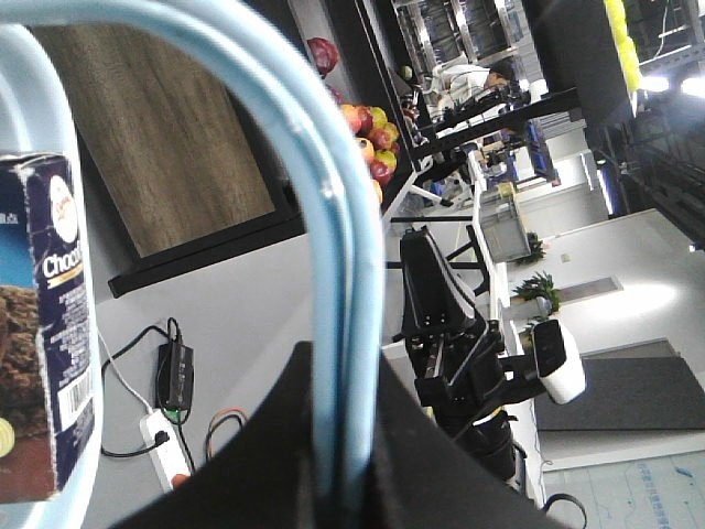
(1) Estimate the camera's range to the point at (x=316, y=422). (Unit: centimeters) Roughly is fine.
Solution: ~8cm
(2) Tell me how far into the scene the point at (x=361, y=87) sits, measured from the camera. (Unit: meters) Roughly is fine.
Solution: ~1.65m
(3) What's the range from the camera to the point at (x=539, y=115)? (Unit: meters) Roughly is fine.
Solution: ~1.50m
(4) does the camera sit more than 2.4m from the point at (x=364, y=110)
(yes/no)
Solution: no
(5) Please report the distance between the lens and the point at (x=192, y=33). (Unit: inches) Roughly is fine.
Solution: ~3in
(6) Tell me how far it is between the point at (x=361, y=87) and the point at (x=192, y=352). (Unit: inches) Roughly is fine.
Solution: ~37in
